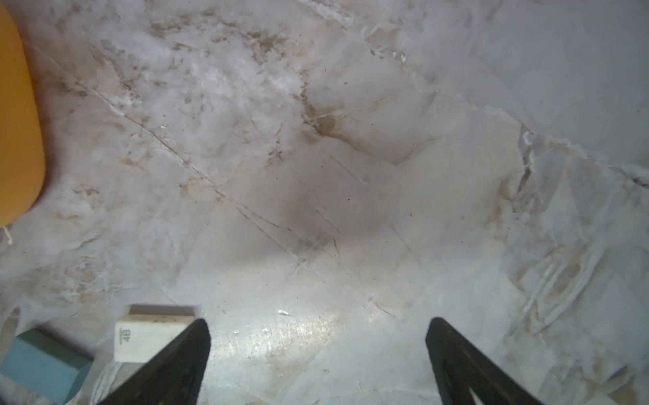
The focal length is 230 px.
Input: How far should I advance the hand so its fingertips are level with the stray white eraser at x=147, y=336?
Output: 2.6 cm.
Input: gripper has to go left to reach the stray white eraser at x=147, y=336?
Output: Yes.
